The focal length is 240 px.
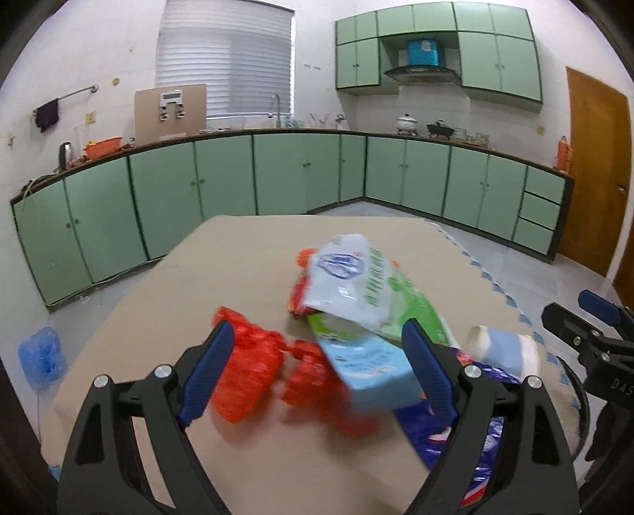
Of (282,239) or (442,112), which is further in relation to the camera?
(442,112)

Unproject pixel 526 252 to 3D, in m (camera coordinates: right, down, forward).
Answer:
(1.787, -0.070, 1.551)

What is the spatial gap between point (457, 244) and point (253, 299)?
0.389 metres

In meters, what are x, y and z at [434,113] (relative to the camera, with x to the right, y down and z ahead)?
(1.291, -1.661, 2.167)

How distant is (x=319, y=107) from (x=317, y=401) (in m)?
2.936

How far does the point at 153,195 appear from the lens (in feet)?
3.892

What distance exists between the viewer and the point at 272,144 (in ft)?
5.417

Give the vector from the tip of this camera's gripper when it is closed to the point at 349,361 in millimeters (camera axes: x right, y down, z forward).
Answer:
(20, 31, 19)

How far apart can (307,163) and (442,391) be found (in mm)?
2072

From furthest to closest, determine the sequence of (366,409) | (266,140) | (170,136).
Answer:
(266,140), (170,136), (366,409)

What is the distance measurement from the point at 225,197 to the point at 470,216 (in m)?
2.041

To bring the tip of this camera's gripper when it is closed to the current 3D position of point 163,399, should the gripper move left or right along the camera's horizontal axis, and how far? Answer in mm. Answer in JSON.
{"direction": "left", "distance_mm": 44}

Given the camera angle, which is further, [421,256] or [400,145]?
[400,145]

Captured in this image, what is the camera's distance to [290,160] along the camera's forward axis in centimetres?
181.7

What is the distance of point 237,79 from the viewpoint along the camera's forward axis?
167.2cm

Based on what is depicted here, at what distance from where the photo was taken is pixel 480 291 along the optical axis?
0.297m

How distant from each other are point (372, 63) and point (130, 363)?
9.906 feet

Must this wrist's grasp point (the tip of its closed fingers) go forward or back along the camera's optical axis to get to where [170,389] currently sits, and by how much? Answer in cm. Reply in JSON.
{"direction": "back", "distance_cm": 7.3}

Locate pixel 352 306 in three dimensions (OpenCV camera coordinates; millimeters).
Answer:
(26, 36, 188)

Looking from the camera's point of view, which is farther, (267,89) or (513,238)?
(267,89)

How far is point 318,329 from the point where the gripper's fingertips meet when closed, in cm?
7.5

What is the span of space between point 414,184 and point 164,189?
2.135m

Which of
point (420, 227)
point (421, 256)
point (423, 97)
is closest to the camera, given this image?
point (421, 256)

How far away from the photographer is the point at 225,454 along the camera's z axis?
0.126m

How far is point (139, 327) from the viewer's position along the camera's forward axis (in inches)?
9.16

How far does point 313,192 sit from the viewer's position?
6.936 ft

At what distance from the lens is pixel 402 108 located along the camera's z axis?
241.3cm
